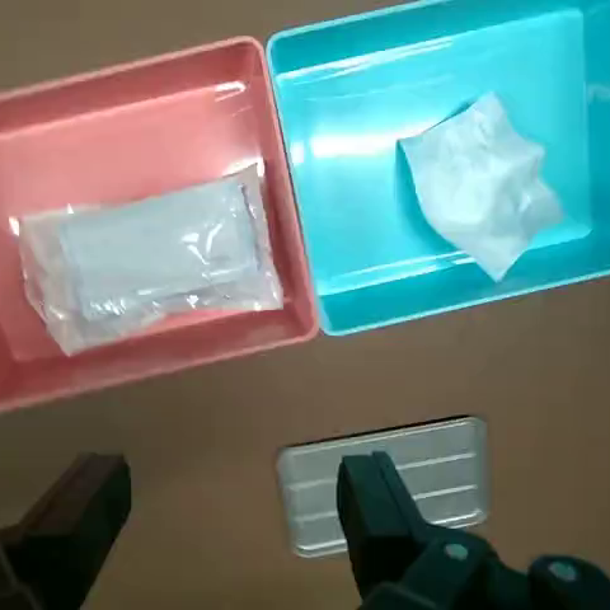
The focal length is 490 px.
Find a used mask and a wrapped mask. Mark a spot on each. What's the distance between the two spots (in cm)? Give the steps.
Used mask: at (481, 183), depth ≈ 47.3 cm
Wrapped mask: at (149, 262), depth ≈ 46.3 cm
Gap in the image plane ≈ 32.7 cm
Depth gap = 47.3 - 46.3 = 1.0 cm
Total distance = √(gap in the image plane² + depth gap²) = √(32.7² + 1.0²) = 32.7 cm
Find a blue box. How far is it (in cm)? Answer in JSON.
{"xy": [441, 290], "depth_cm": 46.7}
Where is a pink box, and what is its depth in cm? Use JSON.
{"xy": [131, 369], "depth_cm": 43.5}
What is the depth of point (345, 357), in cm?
53.6
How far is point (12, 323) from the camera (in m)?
0.51
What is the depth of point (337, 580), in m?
0.61
